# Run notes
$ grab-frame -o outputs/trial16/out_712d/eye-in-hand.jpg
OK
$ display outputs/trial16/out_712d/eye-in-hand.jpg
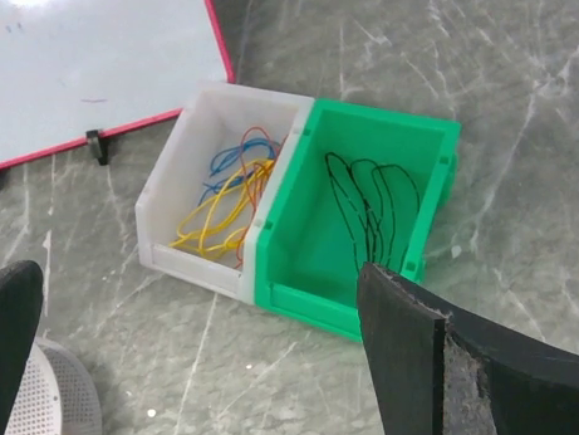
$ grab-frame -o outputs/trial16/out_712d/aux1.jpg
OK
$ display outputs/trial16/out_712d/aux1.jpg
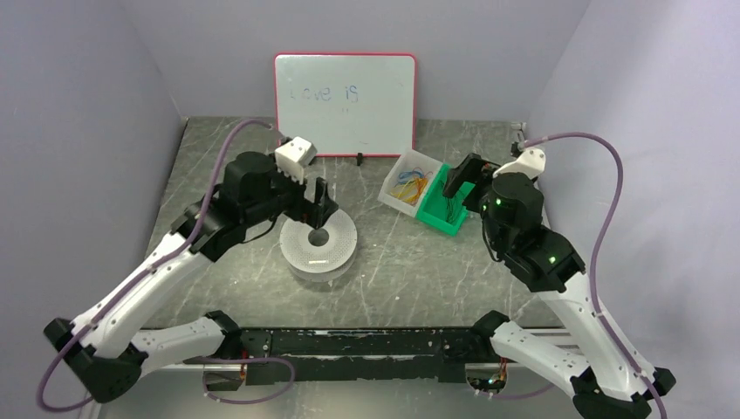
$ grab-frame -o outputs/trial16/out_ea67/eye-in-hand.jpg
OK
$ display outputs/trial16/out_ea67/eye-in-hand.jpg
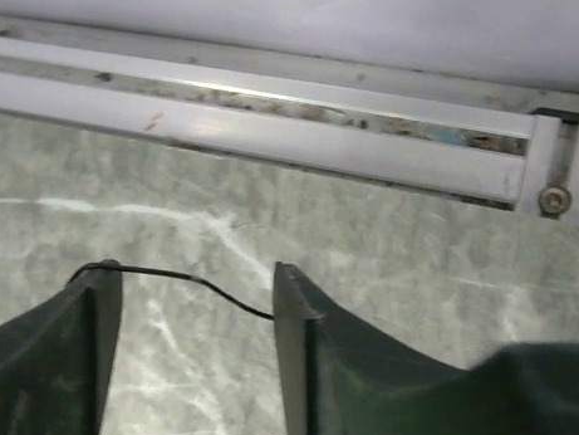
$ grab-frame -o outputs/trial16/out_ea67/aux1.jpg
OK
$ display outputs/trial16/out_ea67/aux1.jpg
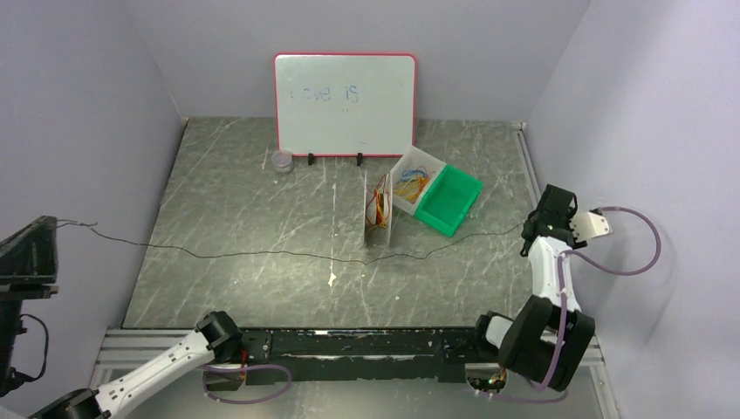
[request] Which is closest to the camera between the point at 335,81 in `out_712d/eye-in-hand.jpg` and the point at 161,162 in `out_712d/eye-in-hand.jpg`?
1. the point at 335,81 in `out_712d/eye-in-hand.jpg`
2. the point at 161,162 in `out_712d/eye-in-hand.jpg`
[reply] 2
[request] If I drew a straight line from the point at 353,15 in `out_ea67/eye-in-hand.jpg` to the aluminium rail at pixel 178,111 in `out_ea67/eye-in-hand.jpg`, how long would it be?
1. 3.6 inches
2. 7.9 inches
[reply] 1
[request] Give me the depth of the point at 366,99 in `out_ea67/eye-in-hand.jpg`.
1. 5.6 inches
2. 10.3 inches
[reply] 2
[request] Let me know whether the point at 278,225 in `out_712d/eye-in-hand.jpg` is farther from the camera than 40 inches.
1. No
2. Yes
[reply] 1
